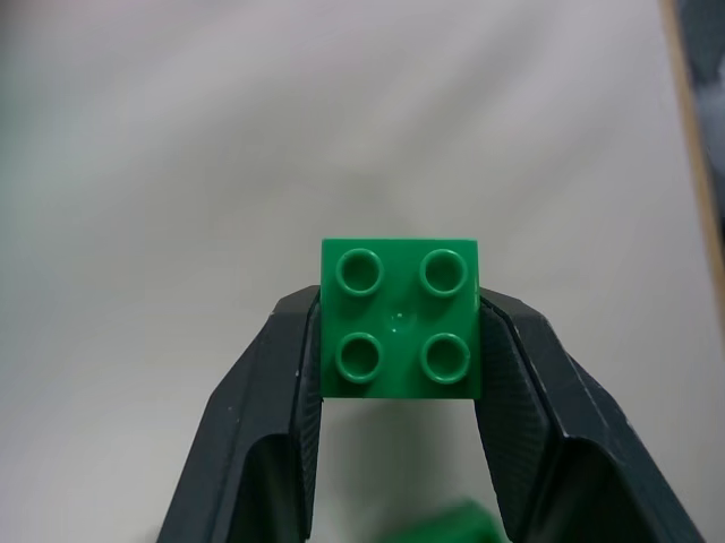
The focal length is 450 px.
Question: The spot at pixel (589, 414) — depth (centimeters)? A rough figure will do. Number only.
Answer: 6

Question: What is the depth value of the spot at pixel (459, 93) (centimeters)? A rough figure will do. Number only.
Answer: 14

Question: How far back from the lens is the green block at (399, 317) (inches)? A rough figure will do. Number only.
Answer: 3

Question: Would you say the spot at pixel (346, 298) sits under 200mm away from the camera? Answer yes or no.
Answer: Yes.

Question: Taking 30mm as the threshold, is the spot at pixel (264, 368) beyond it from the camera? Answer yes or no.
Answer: Yes.

